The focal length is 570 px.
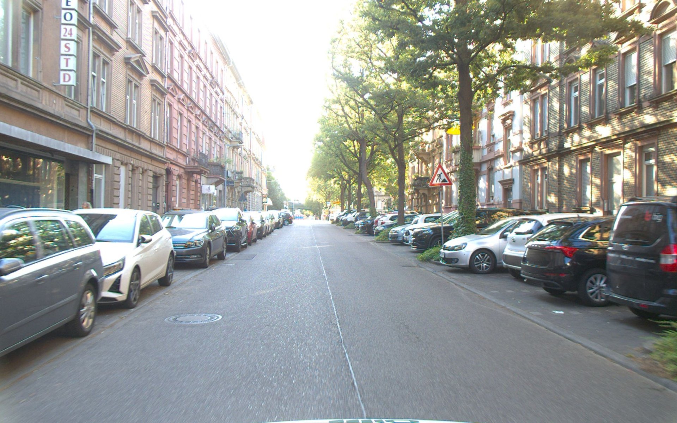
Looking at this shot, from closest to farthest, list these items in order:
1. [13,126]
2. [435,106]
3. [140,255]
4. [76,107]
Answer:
[140,255]
[13,126]
[76,107]
[435,106]

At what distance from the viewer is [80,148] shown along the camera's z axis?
19.9 meters

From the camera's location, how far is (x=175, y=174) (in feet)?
113

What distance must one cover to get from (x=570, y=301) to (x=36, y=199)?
15912 millimetres

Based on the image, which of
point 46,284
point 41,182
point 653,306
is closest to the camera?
point 46,284

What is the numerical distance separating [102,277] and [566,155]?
23509 mm

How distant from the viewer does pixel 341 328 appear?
286 inches

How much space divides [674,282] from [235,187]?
5406 cm

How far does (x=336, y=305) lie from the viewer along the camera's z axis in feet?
29.9

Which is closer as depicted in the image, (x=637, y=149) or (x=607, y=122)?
(x=637, y=149)

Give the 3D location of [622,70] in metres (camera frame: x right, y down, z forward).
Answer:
(10.66, -5.02, 21.82)

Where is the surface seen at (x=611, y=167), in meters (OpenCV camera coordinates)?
(10.77, -1.54, 22.88)

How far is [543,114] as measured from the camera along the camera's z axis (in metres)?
28.7

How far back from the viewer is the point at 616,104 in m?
22.2

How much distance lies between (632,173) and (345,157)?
44.5m

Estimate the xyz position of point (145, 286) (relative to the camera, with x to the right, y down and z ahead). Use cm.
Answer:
(-336, 127, 962)

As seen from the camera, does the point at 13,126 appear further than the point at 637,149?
No

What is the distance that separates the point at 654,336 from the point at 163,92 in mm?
28564

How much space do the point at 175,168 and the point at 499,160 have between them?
19832 mm

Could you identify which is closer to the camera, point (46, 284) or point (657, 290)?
point (46, 284)

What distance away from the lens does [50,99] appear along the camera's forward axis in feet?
57.9

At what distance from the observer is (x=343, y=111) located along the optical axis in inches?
1649

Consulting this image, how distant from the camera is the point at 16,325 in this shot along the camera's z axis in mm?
5096
